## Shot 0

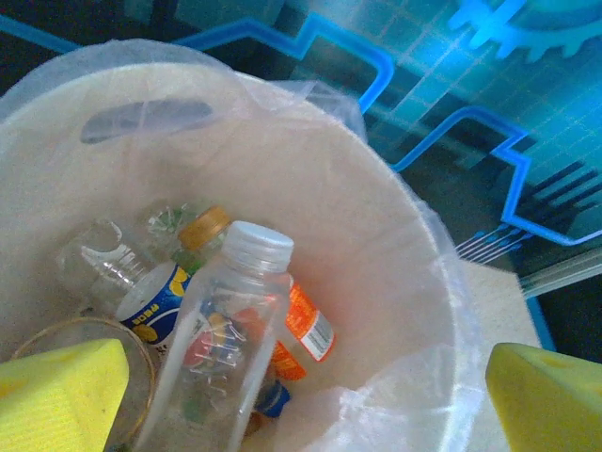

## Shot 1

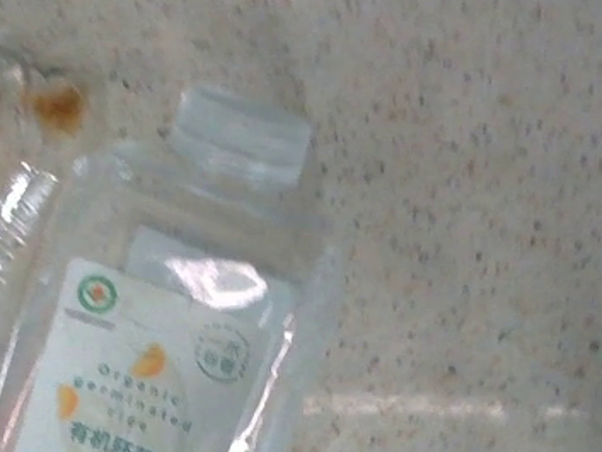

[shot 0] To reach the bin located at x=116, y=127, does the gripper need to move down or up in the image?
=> up
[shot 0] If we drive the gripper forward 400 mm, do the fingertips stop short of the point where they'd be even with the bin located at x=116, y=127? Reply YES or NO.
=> NO
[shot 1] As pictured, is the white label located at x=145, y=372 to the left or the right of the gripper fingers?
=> left
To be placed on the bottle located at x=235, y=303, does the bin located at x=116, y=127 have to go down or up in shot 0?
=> down
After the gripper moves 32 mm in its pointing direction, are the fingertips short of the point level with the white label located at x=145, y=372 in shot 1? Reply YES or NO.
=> YES
